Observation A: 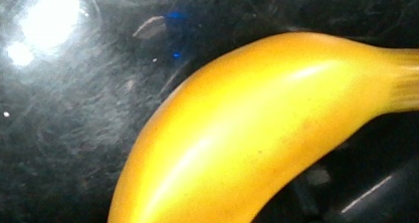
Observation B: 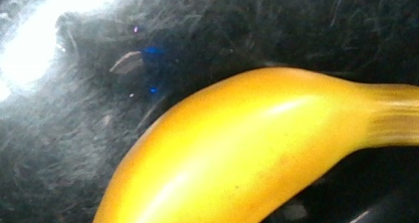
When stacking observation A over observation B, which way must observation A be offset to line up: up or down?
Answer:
Down.
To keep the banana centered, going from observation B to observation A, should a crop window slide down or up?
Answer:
Up.
